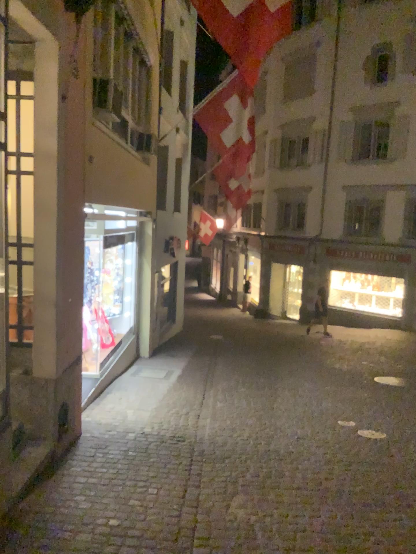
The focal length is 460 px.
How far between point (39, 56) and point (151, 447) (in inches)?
139

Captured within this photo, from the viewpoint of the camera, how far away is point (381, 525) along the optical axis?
3172 millimetres

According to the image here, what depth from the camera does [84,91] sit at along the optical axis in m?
4.20

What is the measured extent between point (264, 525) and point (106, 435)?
204 cm

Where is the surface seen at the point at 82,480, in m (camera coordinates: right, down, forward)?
(-0.97, 1.64, 3.62)

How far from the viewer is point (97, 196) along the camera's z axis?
4.89m

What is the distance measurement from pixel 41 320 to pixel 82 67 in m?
2.25

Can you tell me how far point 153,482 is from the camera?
3.69 m

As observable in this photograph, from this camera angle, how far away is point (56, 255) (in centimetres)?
394

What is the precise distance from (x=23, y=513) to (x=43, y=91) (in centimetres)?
312

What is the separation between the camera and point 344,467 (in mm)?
4098

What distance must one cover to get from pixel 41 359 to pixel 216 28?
10.5 feet

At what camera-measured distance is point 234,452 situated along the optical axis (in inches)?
172

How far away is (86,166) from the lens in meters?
4.54

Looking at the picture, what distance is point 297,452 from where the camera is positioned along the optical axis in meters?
4.39

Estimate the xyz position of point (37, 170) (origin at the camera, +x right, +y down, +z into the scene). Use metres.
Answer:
(-1.39, -0.81, 3.78)

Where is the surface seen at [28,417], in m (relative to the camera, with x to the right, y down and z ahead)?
(-1.41, 1.16, 3.67)

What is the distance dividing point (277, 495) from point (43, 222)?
9.33 feet
